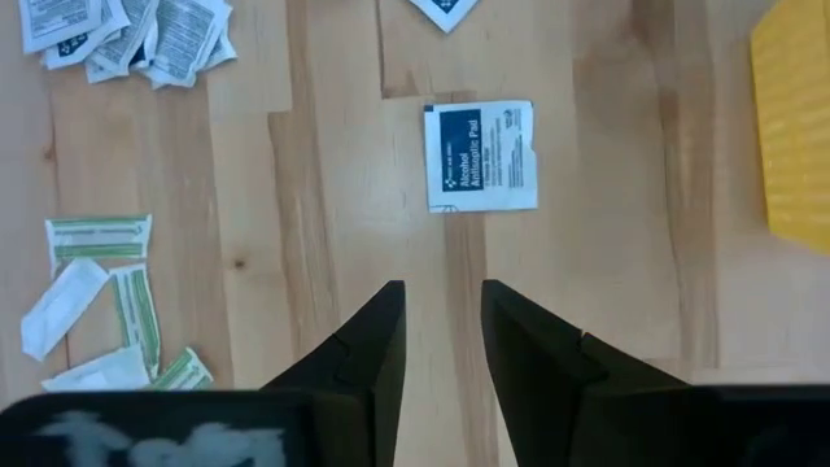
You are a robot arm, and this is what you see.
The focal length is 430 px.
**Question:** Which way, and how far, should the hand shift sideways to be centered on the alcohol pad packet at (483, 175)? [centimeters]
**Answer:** 2.2 cm to the right

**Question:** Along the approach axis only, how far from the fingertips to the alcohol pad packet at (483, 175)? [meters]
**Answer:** 0.097 m

